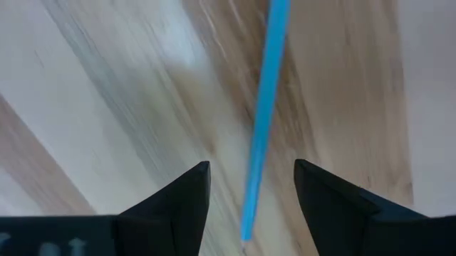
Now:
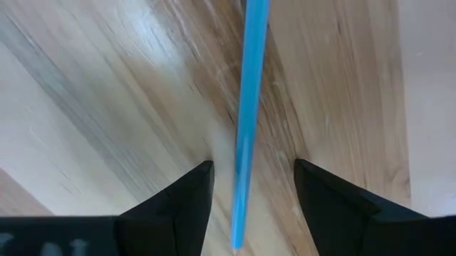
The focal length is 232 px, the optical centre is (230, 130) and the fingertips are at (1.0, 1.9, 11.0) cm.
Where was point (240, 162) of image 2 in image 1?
[254, 156]
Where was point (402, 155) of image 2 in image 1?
[404, 157]
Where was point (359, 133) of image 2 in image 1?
[364, 135]
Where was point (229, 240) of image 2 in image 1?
[238, 230]
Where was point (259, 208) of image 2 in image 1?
[269, 204]
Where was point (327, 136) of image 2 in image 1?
[334, 136]
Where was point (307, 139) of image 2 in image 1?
[316, 139]
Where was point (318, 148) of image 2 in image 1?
[325, 147]
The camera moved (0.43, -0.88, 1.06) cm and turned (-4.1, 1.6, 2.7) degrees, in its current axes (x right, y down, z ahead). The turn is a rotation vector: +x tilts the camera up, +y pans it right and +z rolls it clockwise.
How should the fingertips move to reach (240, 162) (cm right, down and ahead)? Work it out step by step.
In image 1: (254, 156)
Lens distortion: small
Without the rotation = (254, 156) rotated by (4.1, -1.6, -2.7) degrees = (248, 138)
Parallax in y = 138 - 162 = -24 px
Pixels from centre = 138 - 130 = 8 px
Depth = (focal length · move down - pixels from centre · move ahead) / parallax = (232 · (-0.88) - 8 · 1.06) / (-24) = (-204.16 - 8.48) / (-24) = -212.64 / (-24) = 8.9 cm
Right of the camera = (x - centre x) · depth / focal length = (240 - 230) · 8.9 / 232 = 0.4 cm
Down from the camera = (y - centre y) · depth / focal length = (162 - 130) · 8.9 / 232 = 1.2 cm
Offset = (right, down, depth) - fingertips = (0.4, 1.2, 8.9) - (1.0, 1.9, 11.0) = (-0.6, -0.7, -2.1) cm
Between the fingers? maybe
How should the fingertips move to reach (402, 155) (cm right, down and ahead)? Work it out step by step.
In image 1: (404, 157)
Lens distortion: small
Without the rotation = (404, 157) rotated by (4.1, -1.6, -2.7) degrees = (394, 132)
Parallax in y = 132 - 155 = -23 px
Pixels from centre = 132 - 130 = 2 px
Depth = (focal length · move down - pixels from centre · move ahead) / parallax = (232 · (-0.88) - 2 · 1.06) / (-23) = (-204.16 - 2.12) / (-23) = -206.28 / (-23) = 9.0 cm
Right of the camera = (x - centre x) · depth / focal length = (402 - 230) · 9.0 / 232 = 6.7 cm
Down from the camera = (y - centre y) · depth / focal length = (155 - 130) · 9.0 / 232 = 1.0 cm
Offset = (right, down, depth) - fingertips = (6.7, 1.0, 9.0) - (1.0, 1.9, 11.0) = (5.7, -0.9, -2.0) cm
Between the fingers? no
